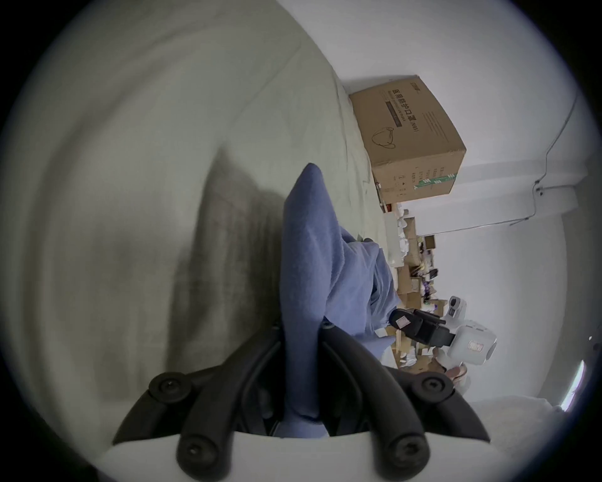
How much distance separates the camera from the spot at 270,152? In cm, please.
Its depth is about 13.5 cm.
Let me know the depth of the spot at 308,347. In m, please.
0.077 m.
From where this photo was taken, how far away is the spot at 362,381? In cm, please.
That's 4.7 cm.
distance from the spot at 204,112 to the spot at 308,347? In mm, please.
They're about 146 mm apart.
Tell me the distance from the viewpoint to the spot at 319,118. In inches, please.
About 9.9 in from the camera.
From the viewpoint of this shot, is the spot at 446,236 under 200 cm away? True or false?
false
